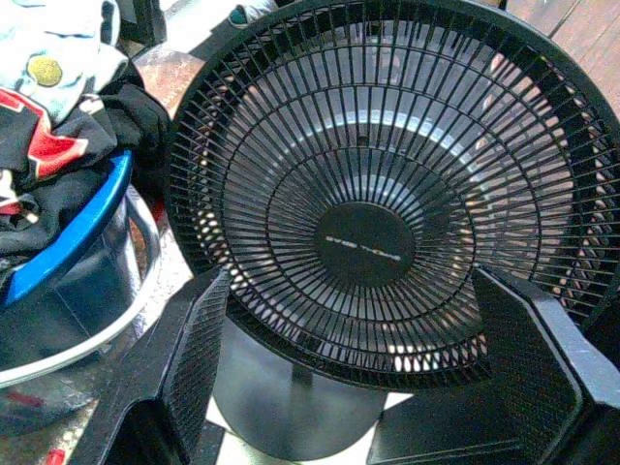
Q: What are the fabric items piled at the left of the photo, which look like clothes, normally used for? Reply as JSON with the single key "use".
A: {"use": "wearing on the body"}
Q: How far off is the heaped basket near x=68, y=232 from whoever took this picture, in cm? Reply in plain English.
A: The estimated depth of the heaped basket near x=68, y=232 from the camera is 22.2 cm.
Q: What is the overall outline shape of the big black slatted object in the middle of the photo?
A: Round
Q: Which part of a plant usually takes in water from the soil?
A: The roots
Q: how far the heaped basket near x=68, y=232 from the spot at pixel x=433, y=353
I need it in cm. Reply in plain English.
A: Measured point to point, the heaped basket near x=68, y=232 and the spot at pixel x=433, y=353 are 27.6 cm apart.
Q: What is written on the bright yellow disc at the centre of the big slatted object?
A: The disc at the centre isn't yellow; it is black, with pale lettering that is too blurry to read.
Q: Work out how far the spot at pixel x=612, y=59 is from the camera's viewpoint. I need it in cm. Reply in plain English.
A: The estimated depth of the spot at pixel x=612, y=59 from the camera is 50.3 cm.
